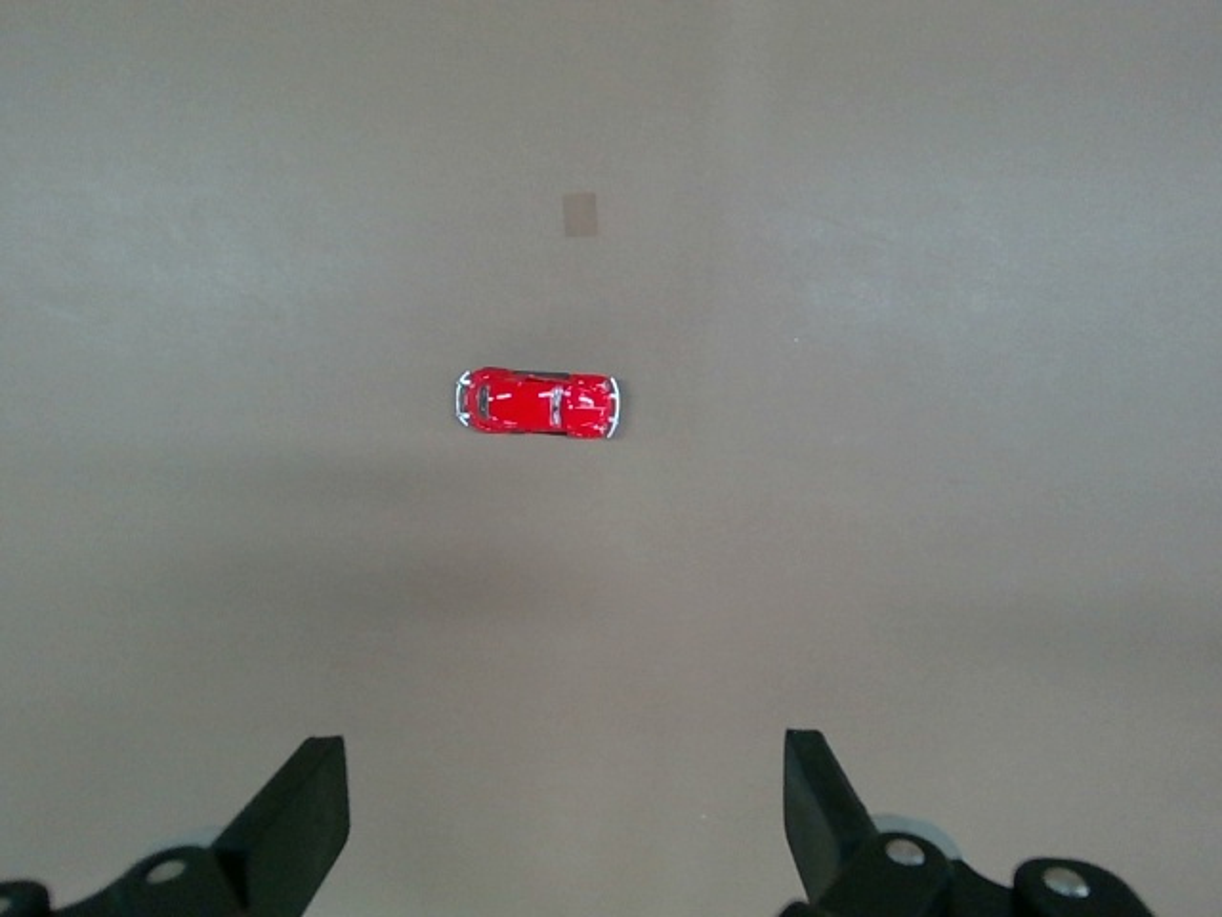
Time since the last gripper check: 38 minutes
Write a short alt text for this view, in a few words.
Red toy car on a plain surface
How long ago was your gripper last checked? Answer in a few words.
38 minutes ago
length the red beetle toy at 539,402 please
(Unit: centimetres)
11.8
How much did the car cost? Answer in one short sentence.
I can't tell its price from a photo.
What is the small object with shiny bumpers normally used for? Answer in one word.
Play
